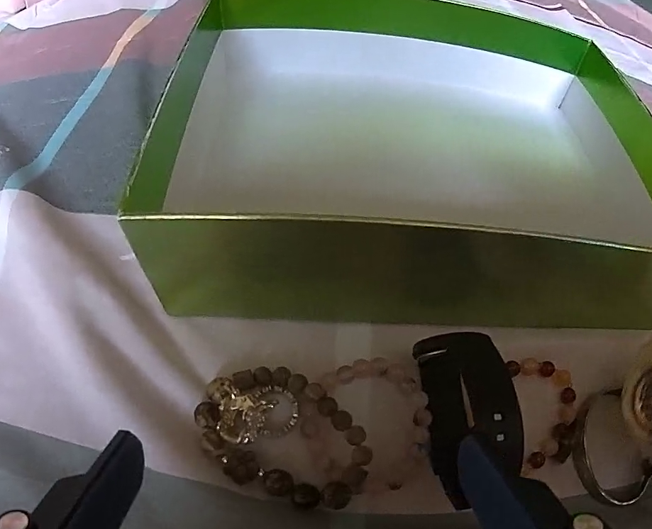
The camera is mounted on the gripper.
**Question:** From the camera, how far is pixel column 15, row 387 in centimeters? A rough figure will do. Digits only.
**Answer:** 16

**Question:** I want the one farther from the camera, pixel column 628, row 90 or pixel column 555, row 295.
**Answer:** pixel column 628, row 90

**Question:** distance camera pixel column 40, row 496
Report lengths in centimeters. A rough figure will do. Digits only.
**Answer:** 14

